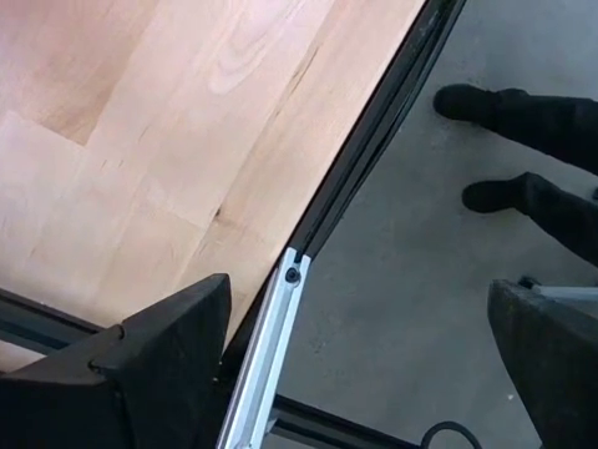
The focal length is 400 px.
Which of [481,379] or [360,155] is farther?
[481,379]

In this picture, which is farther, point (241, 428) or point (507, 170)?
point (507, 170)

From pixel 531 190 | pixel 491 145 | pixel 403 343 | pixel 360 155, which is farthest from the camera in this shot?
pixel 403 343

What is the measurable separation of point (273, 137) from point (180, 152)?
61 mm

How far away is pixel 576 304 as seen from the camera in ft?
4.485

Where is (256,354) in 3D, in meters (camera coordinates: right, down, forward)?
(-0.026, 0.079, 0.248)

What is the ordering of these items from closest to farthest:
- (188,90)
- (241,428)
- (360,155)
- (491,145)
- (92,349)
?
(92,349), (241,428), (188,90), (360,155), (491,145)

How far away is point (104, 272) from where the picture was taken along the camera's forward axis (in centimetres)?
27.8

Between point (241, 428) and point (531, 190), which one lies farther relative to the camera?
point (531, 190)

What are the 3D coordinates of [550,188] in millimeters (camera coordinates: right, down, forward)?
(677, -96, 1035)

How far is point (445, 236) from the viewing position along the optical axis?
123.8 centimetres

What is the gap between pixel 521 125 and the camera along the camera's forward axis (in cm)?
93.7

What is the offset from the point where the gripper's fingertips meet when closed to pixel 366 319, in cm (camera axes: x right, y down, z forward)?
(19.8, 28.1, 115.4)

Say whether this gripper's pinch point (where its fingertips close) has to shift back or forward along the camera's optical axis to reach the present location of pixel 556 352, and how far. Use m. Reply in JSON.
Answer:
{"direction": "back", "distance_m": 0.031}

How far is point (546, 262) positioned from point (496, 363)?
403mm

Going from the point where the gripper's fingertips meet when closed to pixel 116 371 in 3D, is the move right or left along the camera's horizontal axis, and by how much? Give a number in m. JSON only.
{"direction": "left", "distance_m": 0.045}

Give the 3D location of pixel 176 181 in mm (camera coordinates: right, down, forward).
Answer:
(-80, -28, 271)

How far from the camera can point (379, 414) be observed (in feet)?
4.456

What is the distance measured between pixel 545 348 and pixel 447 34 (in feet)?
0.829

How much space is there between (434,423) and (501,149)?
98.1cm

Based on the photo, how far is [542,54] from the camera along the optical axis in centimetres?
115.0

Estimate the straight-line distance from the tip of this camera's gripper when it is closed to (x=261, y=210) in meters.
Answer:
0.183

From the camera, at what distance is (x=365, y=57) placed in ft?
0.886

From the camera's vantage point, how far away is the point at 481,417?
4.712 ft

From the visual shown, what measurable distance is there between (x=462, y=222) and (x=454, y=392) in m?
0.624

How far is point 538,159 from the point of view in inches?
48.27

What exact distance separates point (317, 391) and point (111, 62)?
1.232 meters
